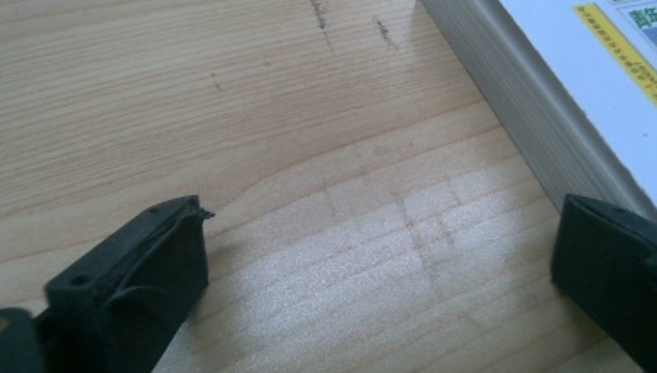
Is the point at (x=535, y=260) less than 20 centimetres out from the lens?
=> Yes
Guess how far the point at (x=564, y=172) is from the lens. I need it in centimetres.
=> 9.7 centimetres
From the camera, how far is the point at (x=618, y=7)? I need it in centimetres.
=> 10.9 centimetres
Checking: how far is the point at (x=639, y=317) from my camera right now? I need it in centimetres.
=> 6.4 centimetres
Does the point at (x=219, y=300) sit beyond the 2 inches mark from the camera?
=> Yes
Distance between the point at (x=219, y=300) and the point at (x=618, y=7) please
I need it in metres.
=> 0.146 metres
